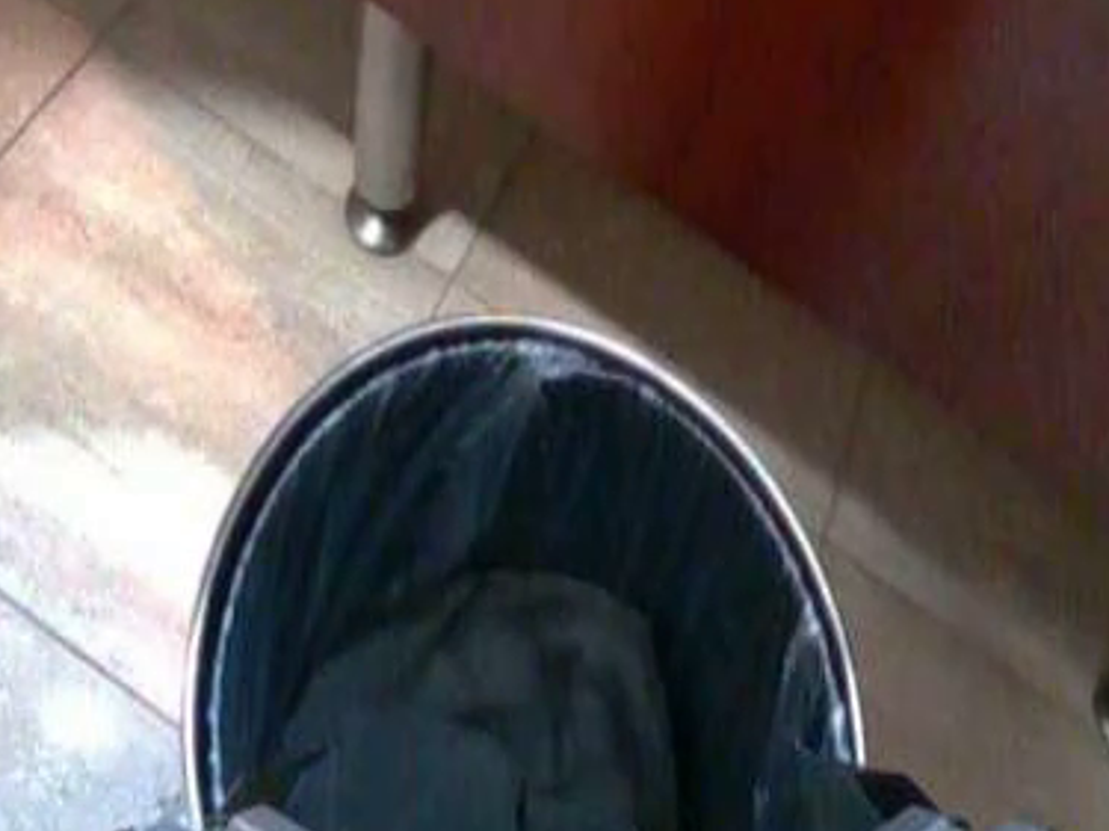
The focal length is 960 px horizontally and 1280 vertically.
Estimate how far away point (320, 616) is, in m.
0.429
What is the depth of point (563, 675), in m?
0.477
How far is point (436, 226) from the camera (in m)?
0.715
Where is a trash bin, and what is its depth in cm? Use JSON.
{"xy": [516, 453], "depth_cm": 41.9}
